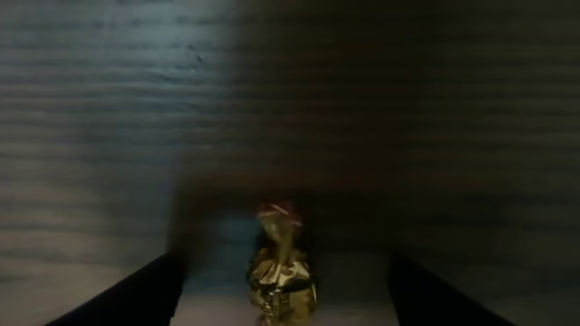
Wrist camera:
**Question:** How far is the gold foil candy seen at column 283, row 272 from the end of the gripper fingers?
**Answer:** 2 centimeters

